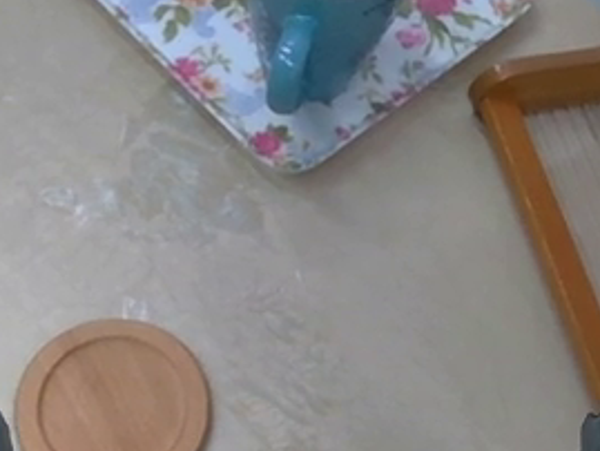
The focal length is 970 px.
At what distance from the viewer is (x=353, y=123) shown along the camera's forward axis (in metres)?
0.542

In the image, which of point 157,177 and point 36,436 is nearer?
point 36,436

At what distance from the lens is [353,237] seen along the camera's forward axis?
1.680 feet

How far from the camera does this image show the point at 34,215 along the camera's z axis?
19.54 inches

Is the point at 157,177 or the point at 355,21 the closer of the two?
the point at 355,21

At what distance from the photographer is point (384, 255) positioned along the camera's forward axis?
1.670ft

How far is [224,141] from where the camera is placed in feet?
1.743

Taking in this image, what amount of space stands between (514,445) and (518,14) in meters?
0.261

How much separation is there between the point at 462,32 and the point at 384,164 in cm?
10.6

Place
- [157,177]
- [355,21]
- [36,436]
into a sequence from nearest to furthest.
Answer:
[36,436] → [355,21] → [157,177]

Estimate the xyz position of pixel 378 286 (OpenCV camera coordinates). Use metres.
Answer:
(0.040, 0.032, 0.500)

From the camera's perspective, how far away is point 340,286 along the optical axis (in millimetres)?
497

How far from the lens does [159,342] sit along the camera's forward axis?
0.464 m

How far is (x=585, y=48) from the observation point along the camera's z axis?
59.6 centimetres

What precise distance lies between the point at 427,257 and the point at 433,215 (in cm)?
2.6

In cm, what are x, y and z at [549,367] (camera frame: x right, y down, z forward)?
(12.7, 7.3, 48.9)

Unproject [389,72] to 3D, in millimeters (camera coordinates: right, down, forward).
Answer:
(51, -85, 563)

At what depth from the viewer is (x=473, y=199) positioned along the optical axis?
532 millimetres

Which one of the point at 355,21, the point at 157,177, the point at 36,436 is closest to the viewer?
the point at 36,436

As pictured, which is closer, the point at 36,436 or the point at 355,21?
the point at 36,436

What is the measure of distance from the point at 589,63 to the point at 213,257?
0.755 feet

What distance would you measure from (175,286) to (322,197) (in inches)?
3.69

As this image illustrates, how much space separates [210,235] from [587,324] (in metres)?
0.196
